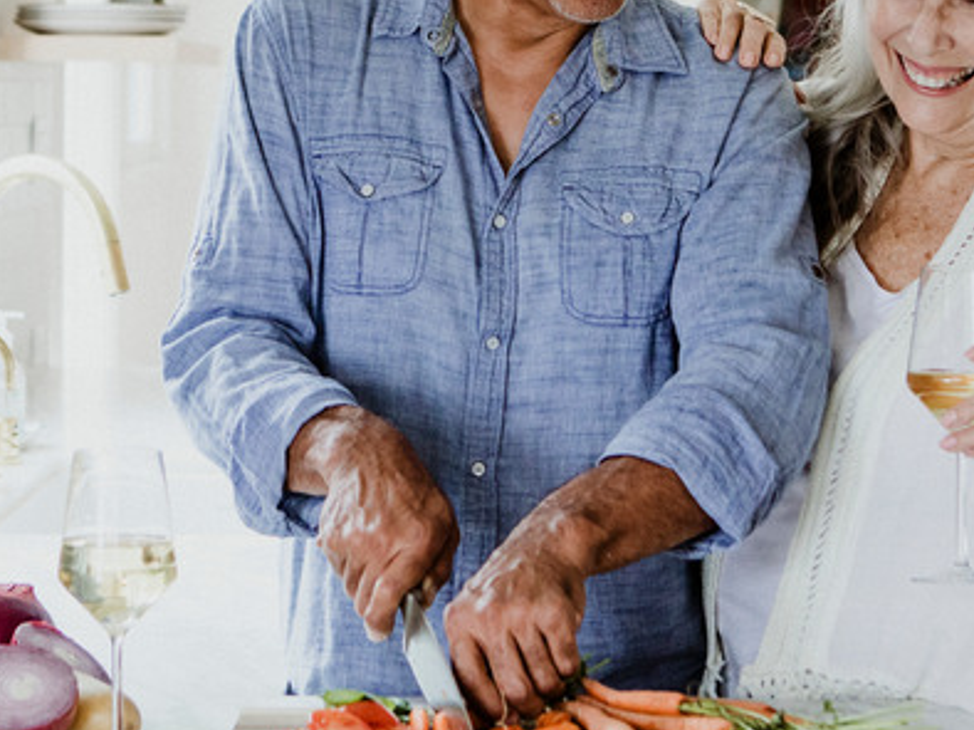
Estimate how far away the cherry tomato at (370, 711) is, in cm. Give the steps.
Opposite edges: (341, 706), (398, 723)
True size ≈ 4.2 cm
Size in the image = √((398 − 341)² + (723 − 706)²) = 59 px
Focal length ≈ 1940 px
Depth = focal length × true size / size in the image = 1940 × 4.2 / 59 = 138.1 cm
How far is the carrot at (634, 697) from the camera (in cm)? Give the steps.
Opposite edges: (581, 682), (687, 698)
True size ≈ 7.7 cm
Size in the image = √((687 − 581)² + (698 − 682)²) = 107 px
Depth = focal length × true size / size in the image = 1940 × 7.7 / 107 = 139.6 cm
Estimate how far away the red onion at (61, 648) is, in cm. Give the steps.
Opposite edges: (12, 633), (110, 678)
True size ≈ 8.4 cm
Size in the image = √((110 − 12)² + (678 − 633)²) = 108 px
Depth = focal length × true size / size in the image = 1940 × 8.4 / 108 = 150.9 cm
